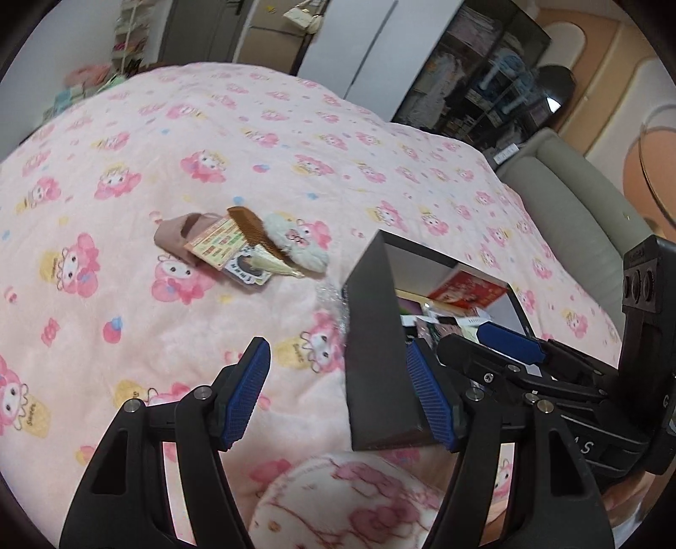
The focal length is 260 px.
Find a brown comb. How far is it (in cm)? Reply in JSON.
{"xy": [254, 229], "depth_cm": 35.8}
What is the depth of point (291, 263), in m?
0.351
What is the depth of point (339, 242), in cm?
42.4
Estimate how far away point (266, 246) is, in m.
0.346
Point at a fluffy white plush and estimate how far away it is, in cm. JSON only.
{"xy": [296, 246], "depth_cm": 33.8}
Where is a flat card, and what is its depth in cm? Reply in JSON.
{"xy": [216, 244], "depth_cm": 29.6}
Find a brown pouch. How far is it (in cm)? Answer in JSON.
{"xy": [175, 234], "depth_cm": 27.1}
